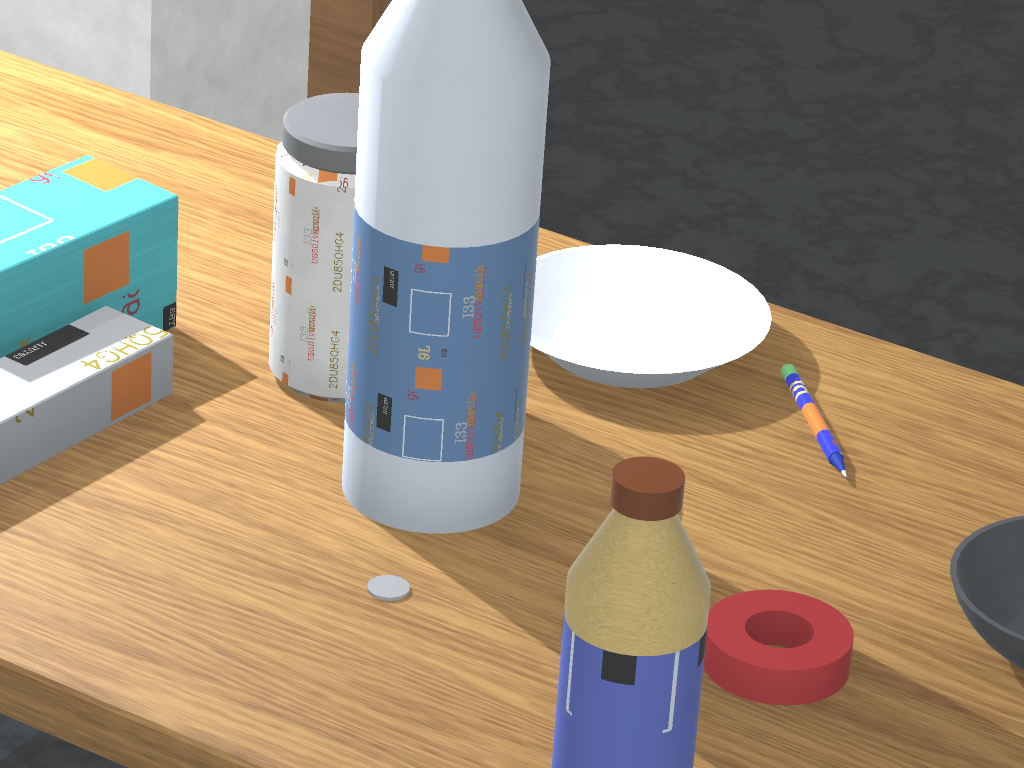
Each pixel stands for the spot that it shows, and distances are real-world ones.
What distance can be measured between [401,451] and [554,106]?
2.427 m

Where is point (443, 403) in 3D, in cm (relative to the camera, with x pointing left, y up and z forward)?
(3.3, -0.9, 176.8)

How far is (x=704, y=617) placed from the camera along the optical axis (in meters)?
1.543

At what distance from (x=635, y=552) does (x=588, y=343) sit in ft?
1.518

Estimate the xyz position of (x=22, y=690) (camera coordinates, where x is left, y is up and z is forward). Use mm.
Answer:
(221, -138, 1682)

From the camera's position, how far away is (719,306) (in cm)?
200.2

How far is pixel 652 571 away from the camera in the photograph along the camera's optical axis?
59.93 inches

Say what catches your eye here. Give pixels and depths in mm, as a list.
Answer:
- coin [388, 587]: 1753 mm
- pen [813, 417]: 1912 mm

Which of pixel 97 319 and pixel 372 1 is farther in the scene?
pixel 372 1

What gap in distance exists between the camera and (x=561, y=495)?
1.842 m

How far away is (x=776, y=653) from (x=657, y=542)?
0.189 m

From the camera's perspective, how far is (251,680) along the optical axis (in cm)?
168.1

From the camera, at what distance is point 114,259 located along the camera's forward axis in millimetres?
1912

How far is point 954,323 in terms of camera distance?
12.399 feet

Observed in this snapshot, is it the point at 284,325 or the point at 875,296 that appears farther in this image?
the point at 875,296

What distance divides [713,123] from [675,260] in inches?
85.02

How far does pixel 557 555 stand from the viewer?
179.2 centimetres

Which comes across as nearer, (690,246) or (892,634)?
(892,634)
